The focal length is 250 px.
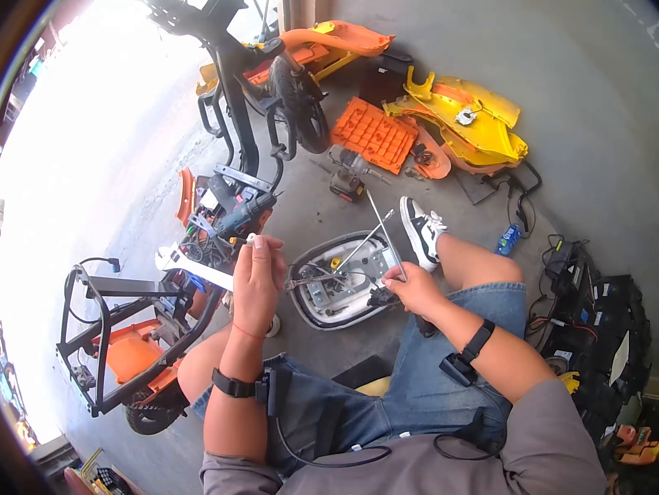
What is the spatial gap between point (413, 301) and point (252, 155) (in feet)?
1.89

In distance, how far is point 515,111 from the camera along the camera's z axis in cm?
65.9

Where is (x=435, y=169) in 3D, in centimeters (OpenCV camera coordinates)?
(42.9, -32.4, 94.4)

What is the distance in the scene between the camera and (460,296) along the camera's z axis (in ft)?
1.47

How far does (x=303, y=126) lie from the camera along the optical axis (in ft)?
2.34

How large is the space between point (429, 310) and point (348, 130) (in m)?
0.83

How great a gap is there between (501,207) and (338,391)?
3.576 feet

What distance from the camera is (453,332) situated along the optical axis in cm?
36.0

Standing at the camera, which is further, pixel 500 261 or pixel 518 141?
pixel 518 141

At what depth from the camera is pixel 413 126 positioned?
0.99 metres

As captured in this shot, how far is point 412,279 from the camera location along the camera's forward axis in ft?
1.41

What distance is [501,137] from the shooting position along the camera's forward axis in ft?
2.35

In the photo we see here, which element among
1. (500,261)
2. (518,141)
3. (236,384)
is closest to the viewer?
(236,384)

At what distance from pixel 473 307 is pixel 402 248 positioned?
51.1 centimetres

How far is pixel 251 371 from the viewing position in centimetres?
29.0

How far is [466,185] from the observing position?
95.5cm

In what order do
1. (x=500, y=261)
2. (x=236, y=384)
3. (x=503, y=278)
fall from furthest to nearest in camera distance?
(x=500, y=261), (x=503, y=278), (x=236, y=384)

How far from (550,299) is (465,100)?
1054 mm

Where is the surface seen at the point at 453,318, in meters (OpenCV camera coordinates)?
(0.197, 0.115, 0.361)

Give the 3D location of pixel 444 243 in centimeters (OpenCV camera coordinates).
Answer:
(36.3, -1.4, 74.4)

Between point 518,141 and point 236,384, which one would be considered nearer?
point 236,384

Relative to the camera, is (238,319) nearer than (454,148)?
Yes

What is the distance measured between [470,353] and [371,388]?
294 mm
